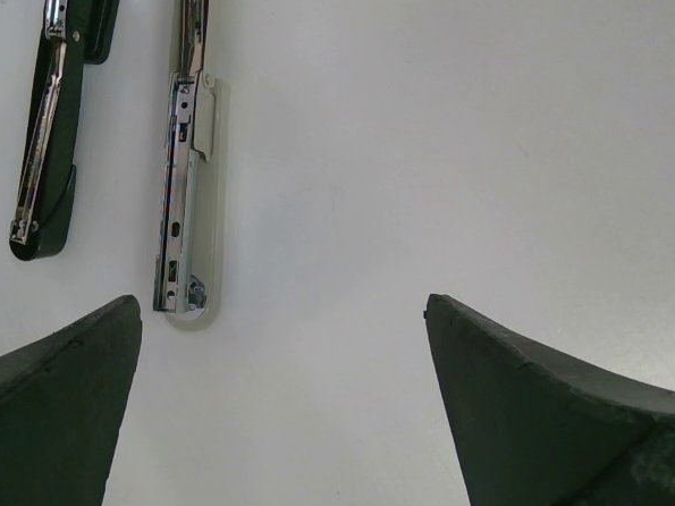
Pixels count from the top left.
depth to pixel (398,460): 27 cm
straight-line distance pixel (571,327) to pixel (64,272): 31 cm
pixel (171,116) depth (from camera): 27 cm
